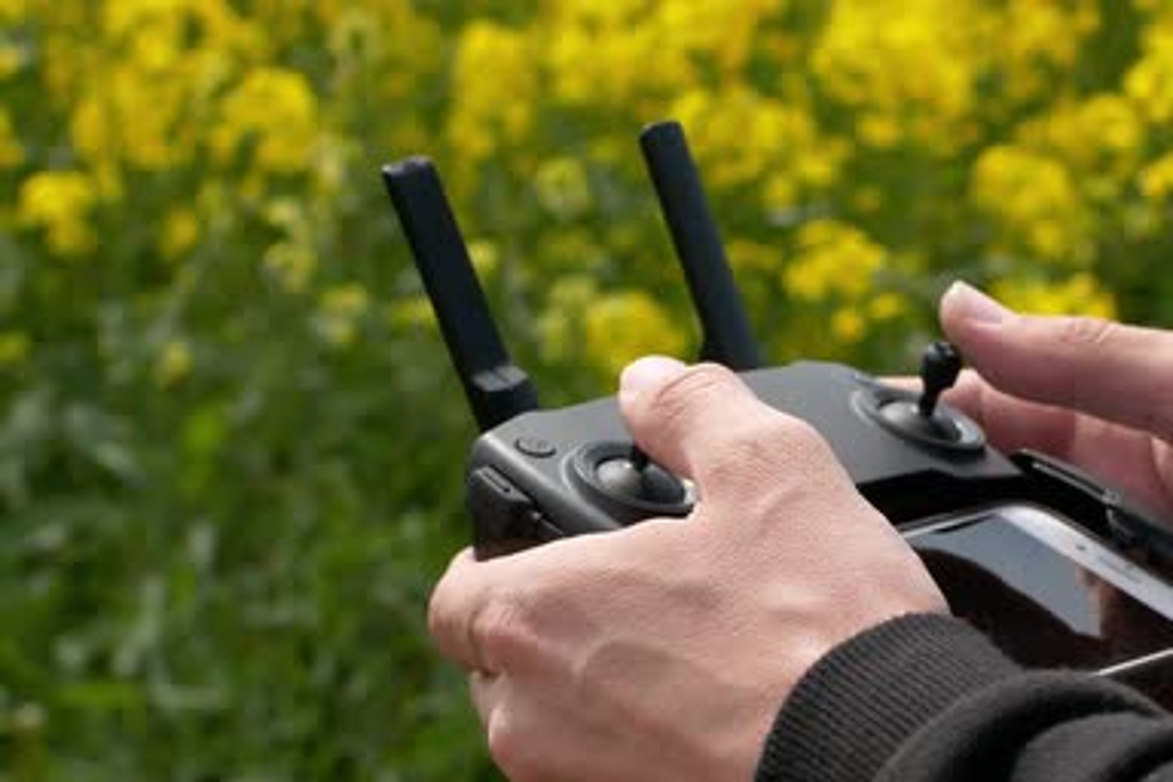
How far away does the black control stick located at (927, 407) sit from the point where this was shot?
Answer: I'd say 32.0 inches.
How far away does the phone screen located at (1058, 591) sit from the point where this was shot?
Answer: I'd say 31.4 inches.
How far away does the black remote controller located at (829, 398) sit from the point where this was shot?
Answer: I'd say 31.8 inches.
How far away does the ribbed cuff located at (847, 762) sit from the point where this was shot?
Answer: I'd say 26.1 inches.
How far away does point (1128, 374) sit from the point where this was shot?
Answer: I'd say 34.0 inches.
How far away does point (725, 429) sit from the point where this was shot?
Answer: I'd say 28.8 inches.
